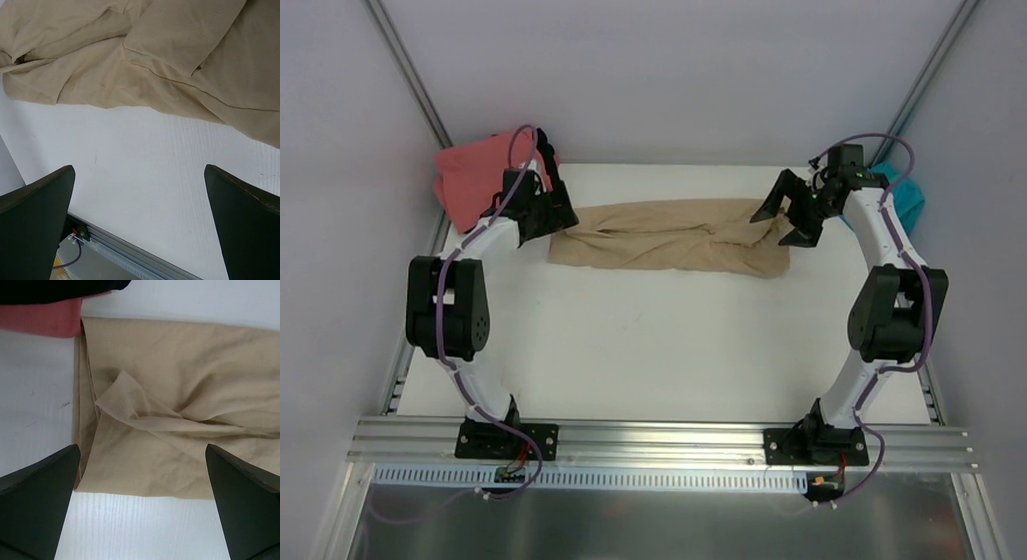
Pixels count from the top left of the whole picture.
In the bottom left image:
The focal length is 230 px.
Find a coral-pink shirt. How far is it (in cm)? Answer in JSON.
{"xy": [20, 318], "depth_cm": 16.7}
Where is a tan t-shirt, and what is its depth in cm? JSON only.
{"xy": [200, 391], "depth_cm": 23.1}
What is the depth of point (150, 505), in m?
0.24
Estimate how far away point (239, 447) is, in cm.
25.3
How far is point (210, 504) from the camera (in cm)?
26.9
